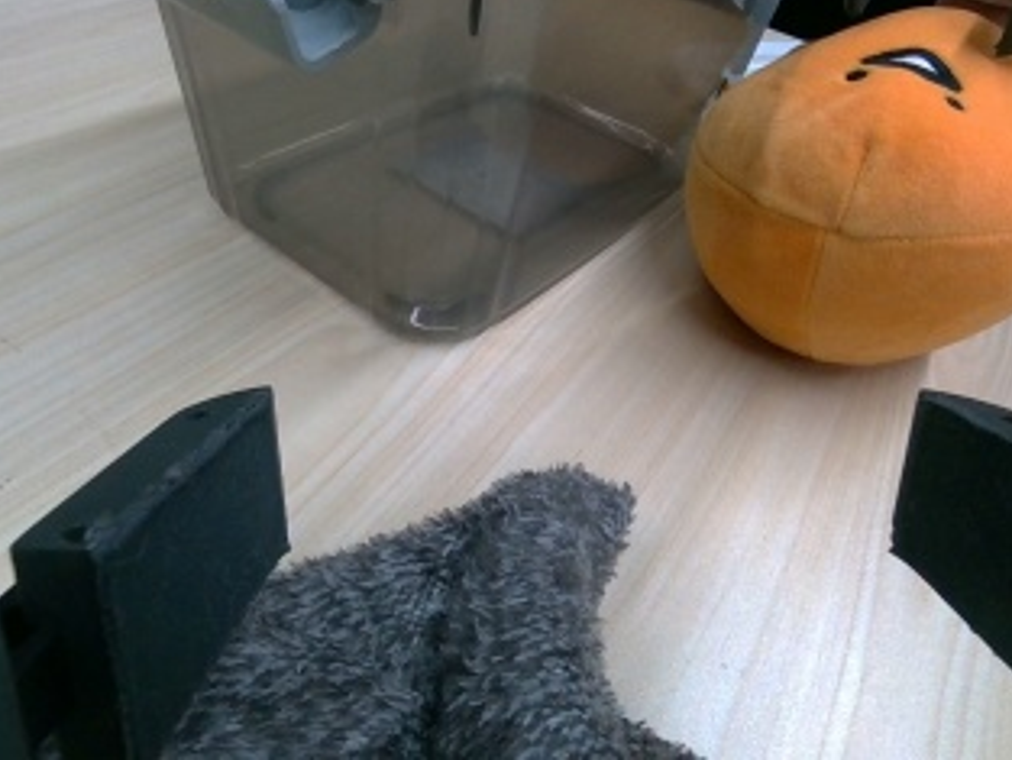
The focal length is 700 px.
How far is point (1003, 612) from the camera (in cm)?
7.6
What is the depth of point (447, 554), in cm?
16.2
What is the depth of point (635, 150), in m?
0.252
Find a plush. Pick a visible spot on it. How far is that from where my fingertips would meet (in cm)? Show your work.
Where the fingertips would meet: at (587, 419), depth ≈ 11.4 cm
Plush: at (903, 185), depth ≈ 18.4 cm
Ahead = object depth - fingertip depth = 18.4 - 11.4 = 7.0 cm
Right of the fingertips ≈ 9.0 cm
Down from the fingertips ≈ -5.7 cm
Total distance = sqrt(ahead^2 + right^2 + down^2) = sqrt(7.0^2 + 9.0^2 + (-5.7)^2) = 12.7 cm
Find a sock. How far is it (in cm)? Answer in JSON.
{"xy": [473, 629], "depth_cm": 12.9}
